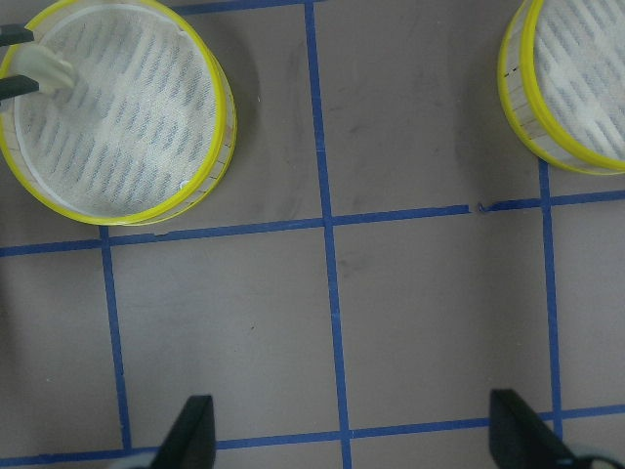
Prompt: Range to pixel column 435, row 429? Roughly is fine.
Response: Roughly 50 centimeters from the viewpoint.

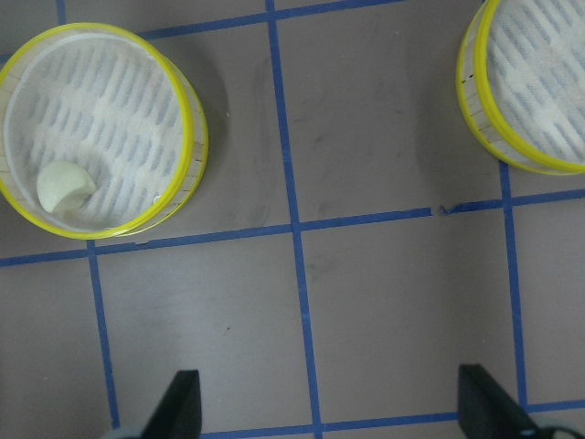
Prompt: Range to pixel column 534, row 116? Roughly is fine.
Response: Roughly 43 centimeters from the viewpoint.

